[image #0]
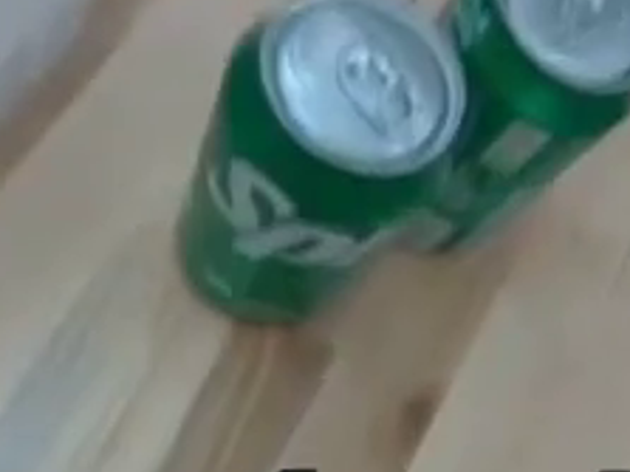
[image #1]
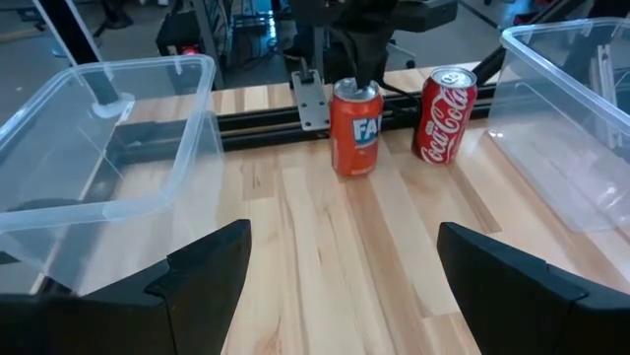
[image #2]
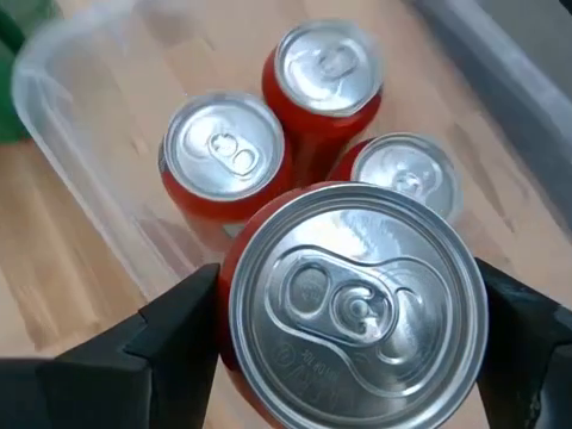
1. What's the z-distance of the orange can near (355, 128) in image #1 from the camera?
0.388 meters
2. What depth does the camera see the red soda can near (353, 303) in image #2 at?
0.080 meters
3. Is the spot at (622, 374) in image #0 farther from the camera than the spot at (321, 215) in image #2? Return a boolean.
True
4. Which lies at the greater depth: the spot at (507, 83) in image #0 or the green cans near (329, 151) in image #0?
The spot at (507, 83) in image #0
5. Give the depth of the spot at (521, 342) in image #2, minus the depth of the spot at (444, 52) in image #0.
-0.181 meters
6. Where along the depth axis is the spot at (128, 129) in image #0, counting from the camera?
0.350 meters
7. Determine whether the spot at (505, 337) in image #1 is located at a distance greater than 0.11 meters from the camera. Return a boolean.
False
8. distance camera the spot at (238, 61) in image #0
0.244 meters
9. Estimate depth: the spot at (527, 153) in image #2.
0.332 meters
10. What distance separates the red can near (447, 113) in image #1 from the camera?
0.394 meters
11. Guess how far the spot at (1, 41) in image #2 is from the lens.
0.242 meters
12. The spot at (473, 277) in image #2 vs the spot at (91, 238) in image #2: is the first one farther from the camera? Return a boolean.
False
